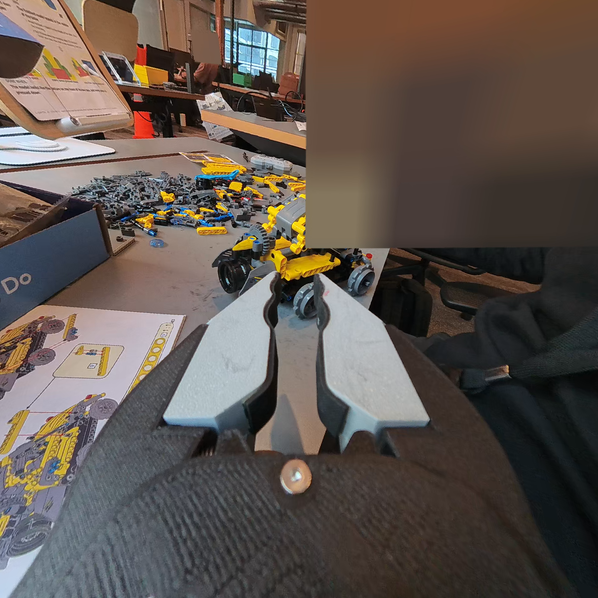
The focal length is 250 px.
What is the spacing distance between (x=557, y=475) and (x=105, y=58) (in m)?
2.430

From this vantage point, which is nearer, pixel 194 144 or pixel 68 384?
pixel 68 384

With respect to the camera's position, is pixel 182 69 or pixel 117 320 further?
pixel 182 69

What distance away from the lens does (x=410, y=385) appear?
0.072m

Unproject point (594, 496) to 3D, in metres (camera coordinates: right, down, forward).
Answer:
(0.152, 0.102, 0.131)

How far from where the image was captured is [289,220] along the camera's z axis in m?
0.236

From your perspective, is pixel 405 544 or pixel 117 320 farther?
pixel 117 320

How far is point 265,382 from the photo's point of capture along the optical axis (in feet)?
0.239

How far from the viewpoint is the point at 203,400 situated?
0.068 metres

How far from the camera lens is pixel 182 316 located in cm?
22.3

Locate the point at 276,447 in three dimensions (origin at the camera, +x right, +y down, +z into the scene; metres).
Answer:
(-0.014, 0.091, 0.156)

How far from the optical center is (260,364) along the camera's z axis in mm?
79

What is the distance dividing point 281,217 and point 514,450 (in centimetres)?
24.7

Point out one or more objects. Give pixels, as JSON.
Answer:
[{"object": "yellow model vehicle", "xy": [290, 262]}]

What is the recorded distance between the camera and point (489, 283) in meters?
1.881

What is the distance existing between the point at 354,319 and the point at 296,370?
0.386 ft

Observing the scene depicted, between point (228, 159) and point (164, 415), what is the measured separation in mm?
797

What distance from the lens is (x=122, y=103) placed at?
1.793 feet
